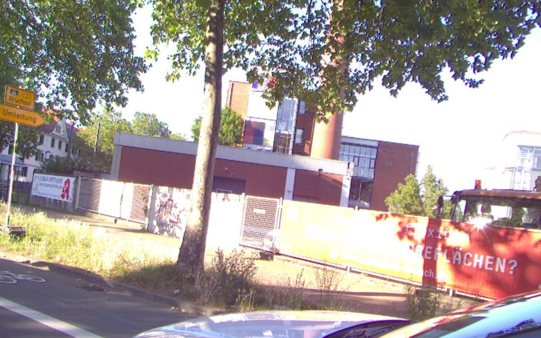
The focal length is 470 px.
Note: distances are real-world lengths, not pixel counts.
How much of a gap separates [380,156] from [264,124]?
18.2 metres

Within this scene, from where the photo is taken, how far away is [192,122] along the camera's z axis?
55419 mm

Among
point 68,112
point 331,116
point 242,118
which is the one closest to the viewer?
point 331,116

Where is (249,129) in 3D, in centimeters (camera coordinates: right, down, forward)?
(-253, -443, 5494)

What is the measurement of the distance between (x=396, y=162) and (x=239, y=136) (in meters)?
23.3

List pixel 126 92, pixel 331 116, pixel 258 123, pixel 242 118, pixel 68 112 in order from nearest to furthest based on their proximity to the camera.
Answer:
pixel 331 116
pixel 126 92
pixel 68 112
pixel 258 123
pixel 242 118

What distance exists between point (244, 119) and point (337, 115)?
54.1 m

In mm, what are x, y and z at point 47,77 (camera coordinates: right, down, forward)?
(-10194, -4022, 20950)

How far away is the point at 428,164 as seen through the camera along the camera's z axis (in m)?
56.0

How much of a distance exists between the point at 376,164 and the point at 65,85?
50.1 metres

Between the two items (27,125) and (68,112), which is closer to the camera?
(27,125)

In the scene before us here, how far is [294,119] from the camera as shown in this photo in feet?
183

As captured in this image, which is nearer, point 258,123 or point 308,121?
point 258,123

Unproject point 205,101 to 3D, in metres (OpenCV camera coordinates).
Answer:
(-1.13, -1.12, 8.15)

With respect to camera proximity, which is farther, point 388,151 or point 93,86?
point 388,151

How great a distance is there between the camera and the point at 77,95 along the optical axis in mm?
18708

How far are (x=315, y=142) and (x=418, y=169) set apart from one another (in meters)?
18.0

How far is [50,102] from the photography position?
1936 cm

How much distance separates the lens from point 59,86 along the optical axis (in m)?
19.7

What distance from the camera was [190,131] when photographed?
54554 mm

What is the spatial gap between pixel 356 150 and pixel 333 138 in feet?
48.5

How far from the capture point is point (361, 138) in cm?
6420

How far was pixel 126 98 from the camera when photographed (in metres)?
18.2
